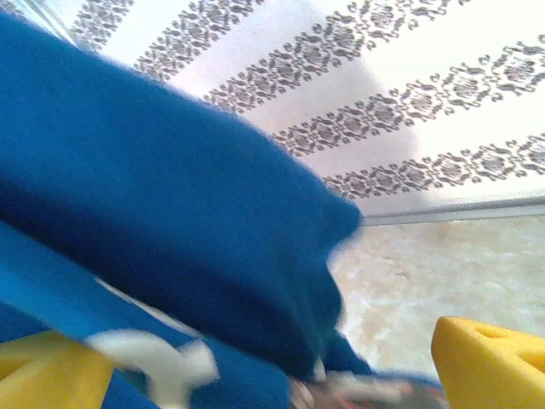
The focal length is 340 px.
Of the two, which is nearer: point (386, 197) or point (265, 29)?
point (265, 29)

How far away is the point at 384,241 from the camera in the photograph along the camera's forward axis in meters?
0.620

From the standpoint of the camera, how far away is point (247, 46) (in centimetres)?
56.1

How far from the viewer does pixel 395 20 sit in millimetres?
426

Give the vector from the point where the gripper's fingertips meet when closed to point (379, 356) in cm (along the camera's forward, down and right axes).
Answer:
(37.5, 17.3, 14.9)

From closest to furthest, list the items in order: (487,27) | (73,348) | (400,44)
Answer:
1. (73,348)
2. (487,27)
3. (400,44)

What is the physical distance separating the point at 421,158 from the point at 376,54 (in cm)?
18.9

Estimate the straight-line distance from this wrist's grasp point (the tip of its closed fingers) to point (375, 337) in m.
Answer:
0.454

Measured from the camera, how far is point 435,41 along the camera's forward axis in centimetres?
42.1

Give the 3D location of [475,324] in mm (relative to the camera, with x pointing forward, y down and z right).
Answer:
(85, 30, 52)

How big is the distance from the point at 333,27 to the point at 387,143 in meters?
0.207

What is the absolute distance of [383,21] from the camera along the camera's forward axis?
0.434 m

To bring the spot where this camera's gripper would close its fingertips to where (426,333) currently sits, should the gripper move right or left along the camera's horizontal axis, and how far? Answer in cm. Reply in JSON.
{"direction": "right", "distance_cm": 20.8}

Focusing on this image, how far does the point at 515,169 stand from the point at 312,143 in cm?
33.2

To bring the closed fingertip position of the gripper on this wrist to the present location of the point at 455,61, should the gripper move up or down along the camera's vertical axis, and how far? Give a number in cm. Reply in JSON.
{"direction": "up", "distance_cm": 22.4}

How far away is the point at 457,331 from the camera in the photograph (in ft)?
0.271

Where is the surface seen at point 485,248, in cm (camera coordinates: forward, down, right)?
(48.7, 5.9, 31.3)

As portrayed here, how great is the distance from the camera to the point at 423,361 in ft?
1.403

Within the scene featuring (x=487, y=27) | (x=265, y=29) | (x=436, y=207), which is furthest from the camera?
(x=436, y=207)

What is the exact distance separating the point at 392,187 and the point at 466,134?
0.168 metres

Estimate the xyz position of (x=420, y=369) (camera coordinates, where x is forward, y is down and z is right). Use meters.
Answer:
(0.423, 0.205, 0.188)

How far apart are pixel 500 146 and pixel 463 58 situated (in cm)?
14.5

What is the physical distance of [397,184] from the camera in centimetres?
62.2

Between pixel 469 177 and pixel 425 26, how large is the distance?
0.250m

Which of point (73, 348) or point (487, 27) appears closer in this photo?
point (73, 348)

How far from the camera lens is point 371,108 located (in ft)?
1.757

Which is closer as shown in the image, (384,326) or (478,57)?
(478,57)
